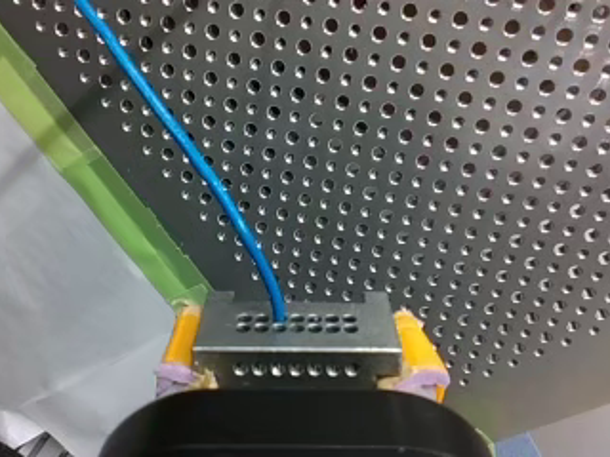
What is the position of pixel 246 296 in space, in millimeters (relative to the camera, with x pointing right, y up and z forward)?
(-45, -52, 440)

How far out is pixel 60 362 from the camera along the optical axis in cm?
54.1

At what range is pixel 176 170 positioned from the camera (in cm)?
39.8

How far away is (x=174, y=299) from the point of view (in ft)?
1.490

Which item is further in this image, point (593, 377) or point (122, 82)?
point (593, 377)

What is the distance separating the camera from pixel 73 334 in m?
0.513

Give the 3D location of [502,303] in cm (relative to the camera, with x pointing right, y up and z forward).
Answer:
(13.8, -5.3, 40.4)

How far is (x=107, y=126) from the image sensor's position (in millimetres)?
392

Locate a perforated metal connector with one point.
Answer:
[294, 330]

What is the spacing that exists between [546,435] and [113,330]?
0.427 meters

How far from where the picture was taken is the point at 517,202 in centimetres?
36.9

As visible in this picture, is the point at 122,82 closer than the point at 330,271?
Yes

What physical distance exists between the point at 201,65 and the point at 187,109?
30 mm

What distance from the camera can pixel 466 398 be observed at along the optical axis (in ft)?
1.478

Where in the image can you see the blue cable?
(189, 151)

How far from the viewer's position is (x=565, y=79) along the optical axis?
0.330 m

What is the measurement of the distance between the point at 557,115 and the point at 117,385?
43.2 cm

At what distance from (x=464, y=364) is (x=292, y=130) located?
21.9cm

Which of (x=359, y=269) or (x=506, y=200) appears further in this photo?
(x=359, y=269)
